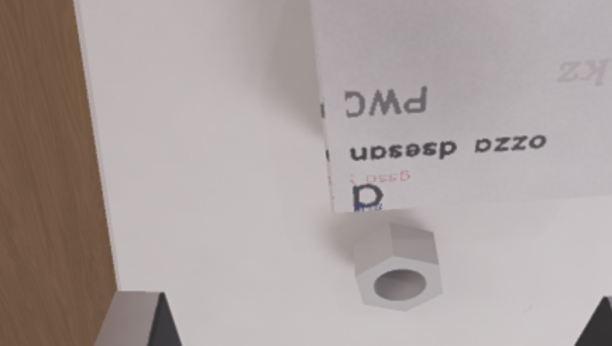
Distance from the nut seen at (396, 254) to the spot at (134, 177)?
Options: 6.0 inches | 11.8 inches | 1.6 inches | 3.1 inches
3.1 inches
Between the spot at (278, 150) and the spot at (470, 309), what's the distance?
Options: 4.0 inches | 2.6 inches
4.0 inches
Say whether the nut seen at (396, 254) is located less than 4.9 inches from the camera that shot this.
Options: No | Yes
No
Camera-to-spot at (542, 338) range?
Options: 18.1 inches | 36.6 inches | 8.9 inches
8.9 inches
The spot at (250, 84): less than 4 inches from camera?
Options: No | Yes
No
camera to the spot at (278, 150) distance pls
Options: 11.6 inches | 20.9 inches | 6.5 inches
6.5 inches
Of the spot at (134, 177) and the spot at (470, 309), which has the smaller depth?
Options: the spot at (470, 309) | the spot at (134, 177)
the spot at (134, 177)
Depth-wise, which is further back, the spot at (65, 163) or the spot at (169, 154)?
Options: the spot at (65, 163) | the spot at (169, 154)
the spot at (65, 163)
